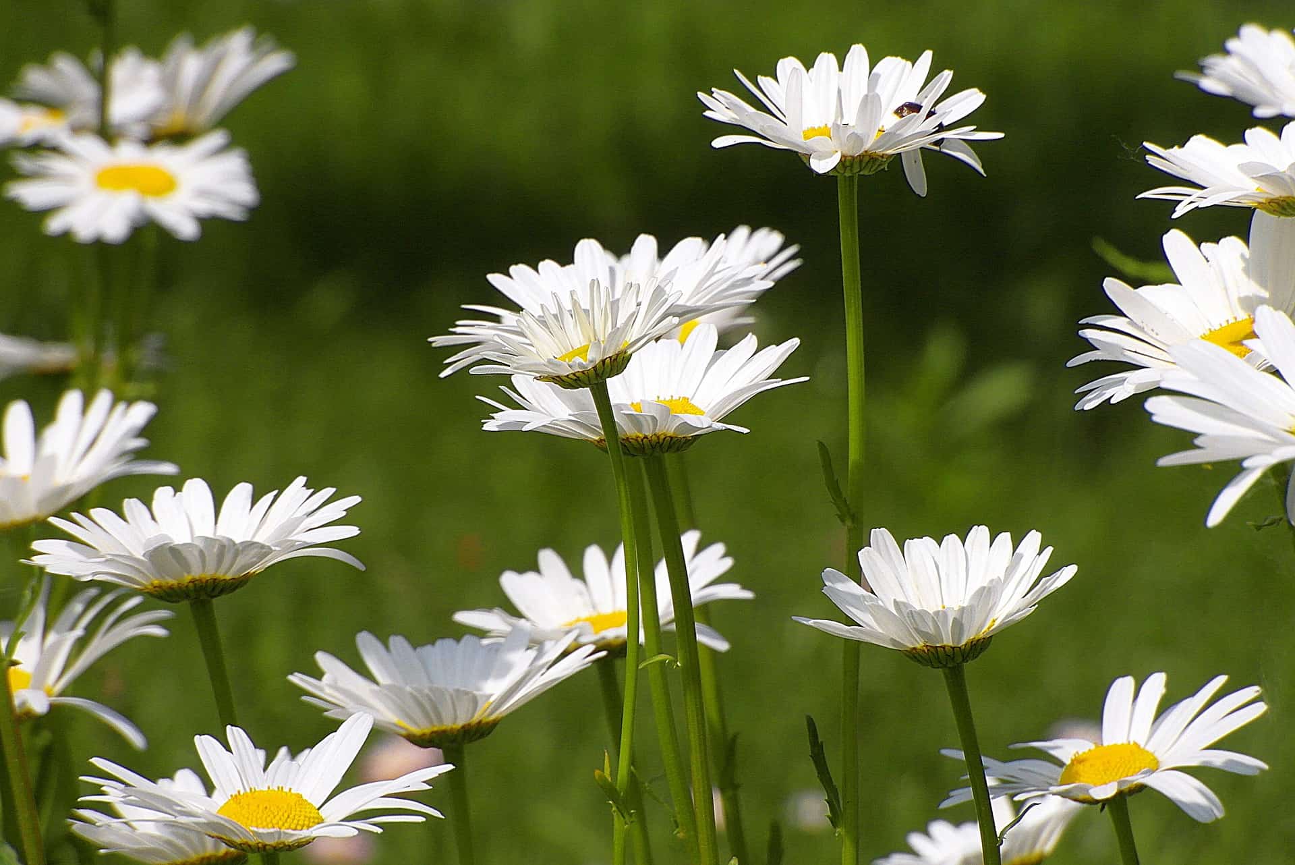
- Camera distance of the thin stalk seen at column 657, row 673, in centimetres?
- 35.1 centimetres
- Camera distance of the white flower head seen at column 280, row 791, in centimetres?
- 34.4 centimetres
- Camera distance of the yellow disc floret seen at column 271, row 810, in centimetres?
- 33.5 centimetres
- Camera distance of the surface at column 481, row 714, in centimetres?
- 35.9 centimetres
